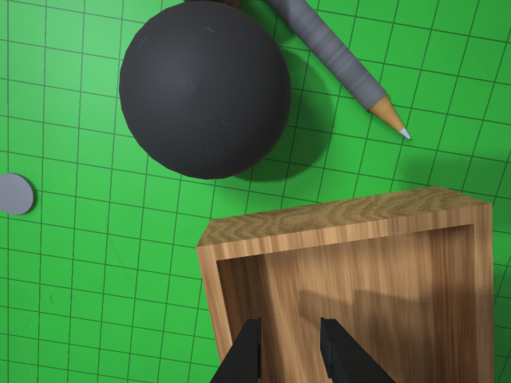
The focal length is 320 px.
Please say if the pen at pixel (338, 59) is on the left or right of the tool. right
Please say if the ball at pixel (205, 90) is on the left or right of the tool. left
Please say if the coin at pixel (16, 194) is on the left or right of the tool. left
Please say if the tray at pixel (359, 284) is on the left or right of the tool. right
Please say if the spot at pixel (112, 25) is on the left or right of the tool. left
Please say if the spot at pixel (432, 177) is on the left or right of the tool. right
